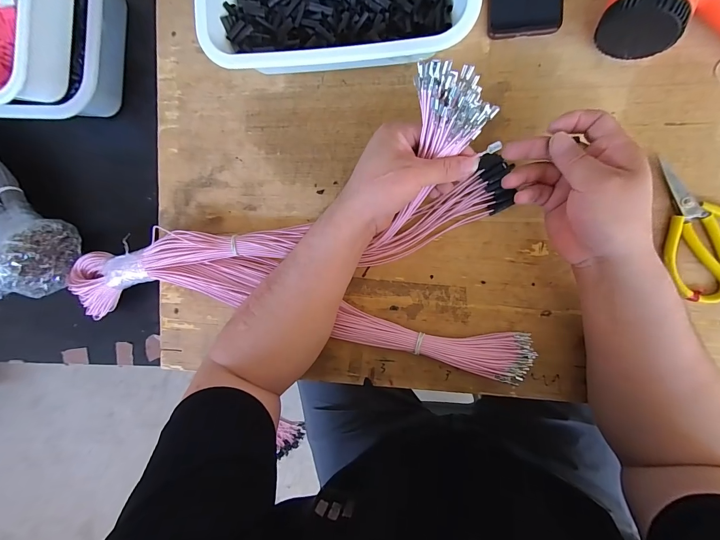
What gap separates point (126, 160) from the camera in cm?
52.3

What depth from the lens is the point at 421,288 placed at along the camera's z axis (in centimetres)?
39.1

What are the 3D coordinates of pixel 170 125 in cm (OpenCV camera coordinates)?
(-25.1, -19.2, 42.0)

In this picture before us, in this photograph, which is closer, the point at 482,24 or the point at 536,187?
the point at 536,187

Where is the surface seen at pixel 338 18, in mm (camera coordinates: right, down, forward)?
(-25, -287, 361)

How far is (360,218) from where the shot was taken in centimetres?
30.2

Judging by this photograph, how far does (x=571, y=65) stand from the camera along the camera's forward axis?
0.35 meters

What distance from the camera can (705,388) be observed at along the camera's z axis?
280 millimetres

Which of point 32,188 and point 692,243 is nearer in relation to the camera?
point 692,243

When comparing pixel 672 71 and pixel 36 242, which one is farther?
pixel 36 242

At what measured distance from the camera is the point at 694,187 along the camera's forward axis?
1.119 ft

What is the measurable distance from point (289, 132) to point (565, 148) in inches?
12.09

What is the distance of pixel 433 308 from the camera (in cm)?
39.1

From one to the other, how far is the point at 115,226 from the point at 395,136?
1.635ft

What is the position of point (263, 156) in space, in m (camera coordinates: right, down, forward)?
(-0.125, -0.147, 0.409)

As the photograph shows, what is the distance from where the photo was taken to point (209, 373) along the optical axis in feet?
1.09

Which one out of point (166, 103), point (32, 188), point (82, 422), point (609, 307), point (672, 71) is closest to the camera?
point (609, 307)

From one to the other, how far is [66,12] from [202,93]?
0.632 feet

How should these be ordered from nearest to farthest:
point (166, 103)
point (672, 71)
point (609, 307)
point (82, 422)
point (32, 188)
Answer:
point (609, 307), point (672, 71), point (166, 103), point (32, 188), point (82, 422)

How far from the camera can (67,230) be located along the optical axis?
458 millimetres

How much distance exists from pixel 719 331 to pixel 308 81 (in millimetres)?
553

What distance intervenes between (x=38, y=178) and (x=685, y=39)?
860 mm

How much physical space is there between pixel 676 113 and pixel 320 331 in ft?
1.49
